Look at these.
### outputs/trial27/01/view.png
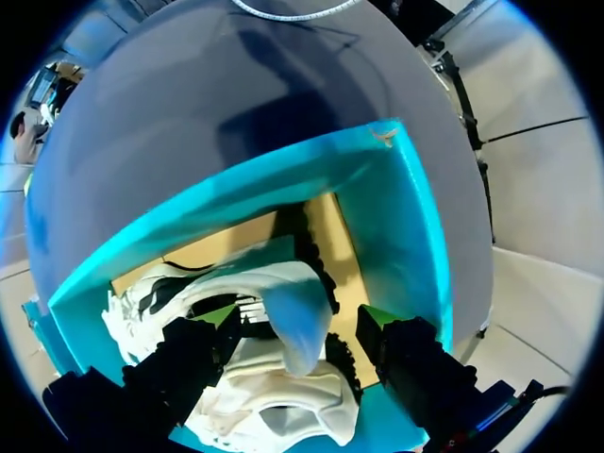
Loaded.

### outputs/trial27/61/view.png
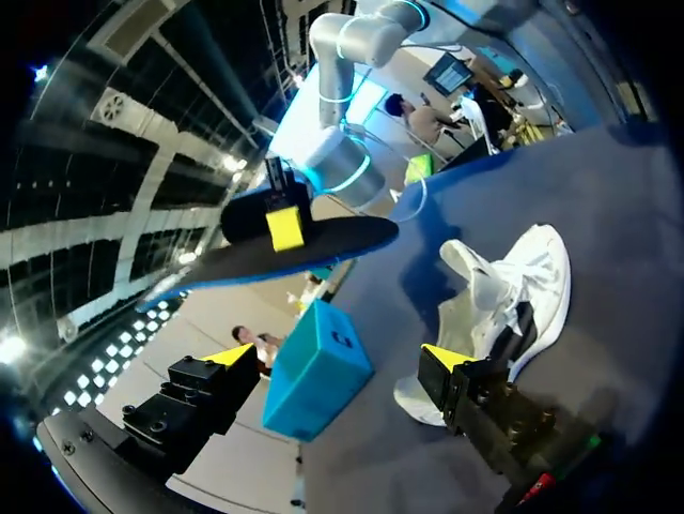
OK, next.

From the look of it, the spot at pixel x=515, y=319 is 17 cm from the camera.
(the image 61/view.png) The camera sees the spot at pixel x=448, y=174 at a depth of 69 cm.
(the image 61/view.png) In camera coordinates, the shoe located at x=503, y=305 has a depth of 17 cm.
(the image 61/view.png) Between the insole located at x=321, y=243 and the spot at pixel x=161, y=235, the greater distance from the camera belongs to the spot at pixel x=161, y=235.
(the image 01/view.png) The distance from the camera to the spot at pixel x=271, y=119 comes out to 19 cm.
